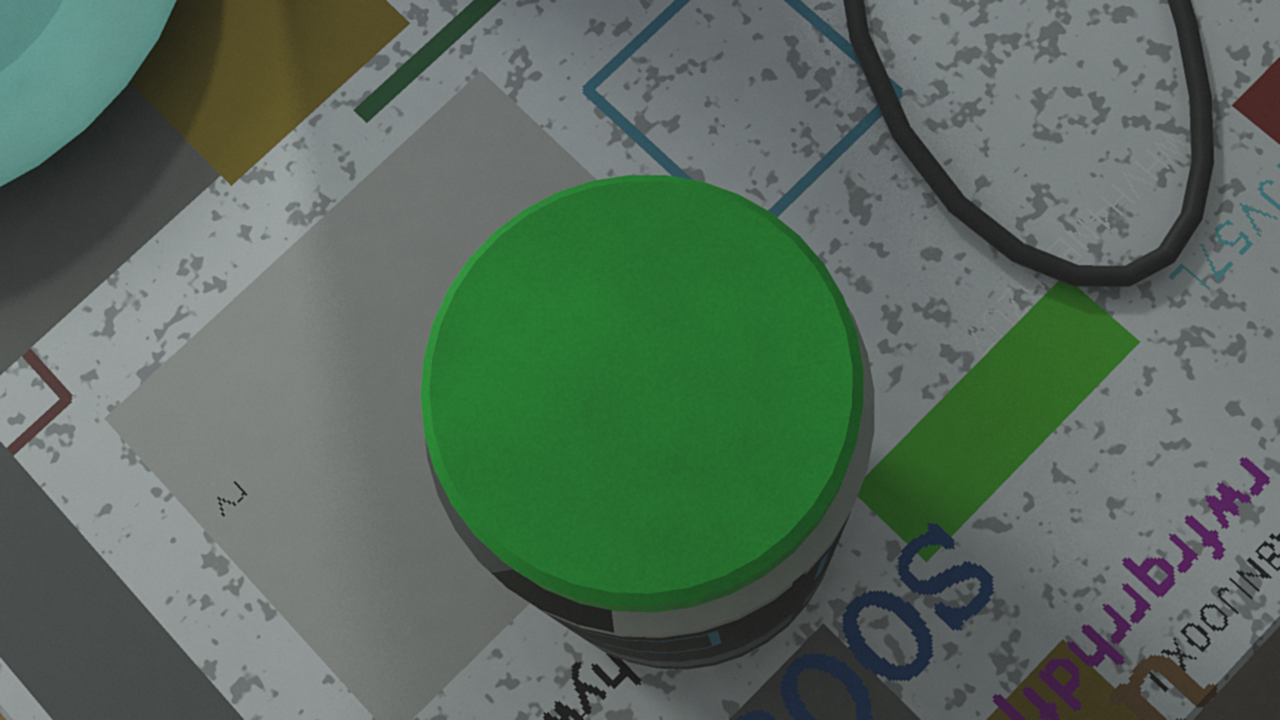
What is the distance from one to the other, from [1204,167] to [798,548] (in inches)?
8.14

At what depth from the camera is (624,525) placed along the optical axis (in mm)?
254

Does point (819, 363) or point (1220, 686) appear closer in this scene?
point (819, 363)

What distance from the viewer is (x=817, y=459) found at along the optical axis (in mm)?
254

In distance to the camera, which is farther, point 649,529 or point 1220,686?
point 1220,686

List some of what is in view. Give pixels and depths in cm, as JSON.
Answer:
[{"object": "jar", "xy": [650, 416], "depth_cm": 25.8}]

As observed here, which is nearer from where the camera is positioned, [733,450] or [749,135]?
[733,450]

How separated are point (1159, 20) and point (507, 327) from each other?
0.251 meters

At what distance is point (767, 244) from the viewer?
26.4 centimetres

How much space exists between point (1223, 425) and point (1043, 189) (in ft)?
0.259

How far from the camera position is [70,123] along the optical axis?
424 millimetres

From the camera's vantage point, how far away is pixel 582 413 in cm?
25.9

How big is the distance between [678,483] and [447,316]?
5.0 cm

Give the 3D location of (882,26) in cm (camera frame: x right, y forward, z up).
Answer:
(6.9, 43.2, 9.5)

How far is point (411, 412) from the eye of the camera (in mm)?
414

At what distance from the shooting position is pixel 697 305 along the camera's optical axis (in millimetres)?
262

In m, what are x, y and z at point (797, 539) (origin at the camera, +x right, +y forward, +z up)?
(0.026, 0.253, -0.030)

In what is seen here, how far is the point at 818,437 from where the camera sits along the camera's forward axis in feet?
0.836
